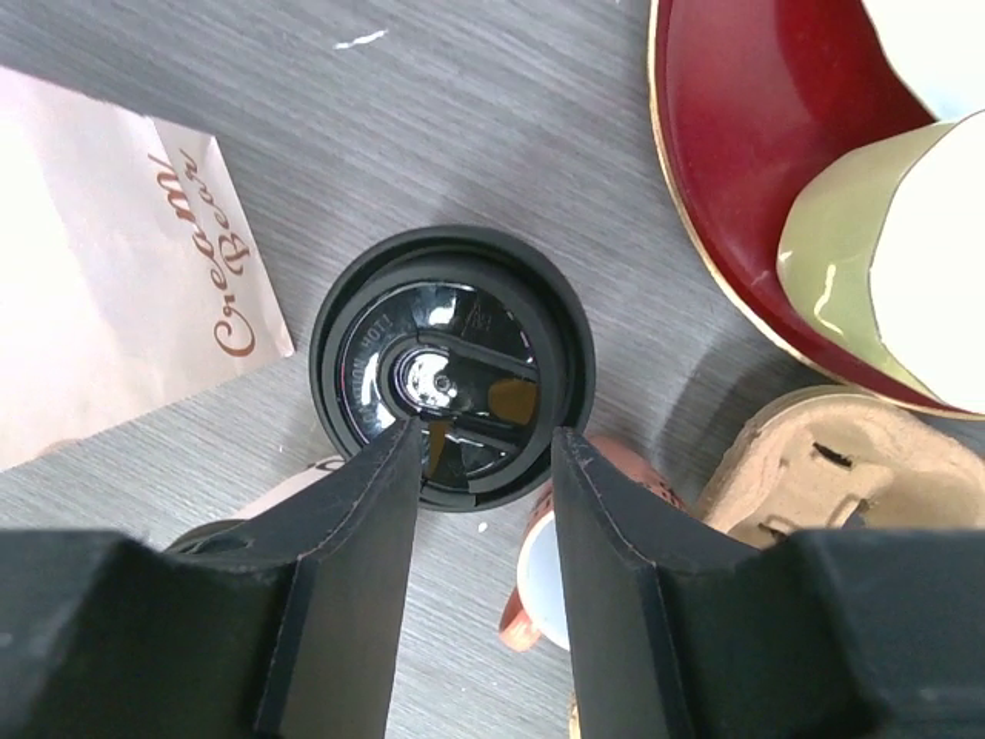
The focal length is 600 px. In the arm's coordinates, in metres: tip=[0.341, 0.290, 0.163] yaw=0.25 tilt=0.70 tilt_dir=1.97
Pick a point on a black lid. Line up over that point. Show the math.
Black lid: pixel (450, 327)
Going straight down, the gripper lands at: (500, 405)
Error right in the picture ≈ -0.016 m
Error up in the picture ≈ 0.024 m
Picture right, in the arm's axes = (cos(yaw), sin(yaw)) = (cos(0.25), sin(0.25)) = (0.969, 0.247)
Picture up, in the arm's axes = (-sin(yaw), cos(yaw)) = (-0.247, 0.969)
Move = error right × picture right + error up × picture up = -0.016 × (0.969, 0.247) + 0.024 × (-0.247, 0.969) = (-0.021, 0.019) m
Target = tip + move = (0.341, 0.290) + (-0.021, 0.019) = (0.320, 0.309) m
Distance to move = √((-0.021)² + 0.019²) = 0.028 m
Lined up already (within 0.02 m)? 0.028 ≥ 0.02, so no
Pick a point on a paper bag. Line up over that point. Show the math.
Paper bag: pixel (139, 304)
Going straight down, the gripper lands at: (500, 405)
Error right in the picture ≈ -0.124 m
Error up in the picture ≈ 0.029 m
Picture right, in the arm's axes = (cos(yaw), sin(yaw)) = (cos(0.25), sin(0.25)) = (0.969, 0.247)
Picture up, in the arm's axes = (-sin(yaw), cos(yaw)) = (-0.247, 0.969)
Move = error right × picture right + error up × picture up = -0.124 × (0.969, 0.247) + 0.029 × (-0.247, 0.969) = (-0.127, -0.003) m
Target = tip + move = (0.341, 0.290) + (-0.127, -0.003) = (0.214, 0.287) m
Distance to move = √((-0.127)² + (-0.003)²) = 0.127 m
Lined up already (within 0.02 m)? 0.127 ≥ 0.02, so no
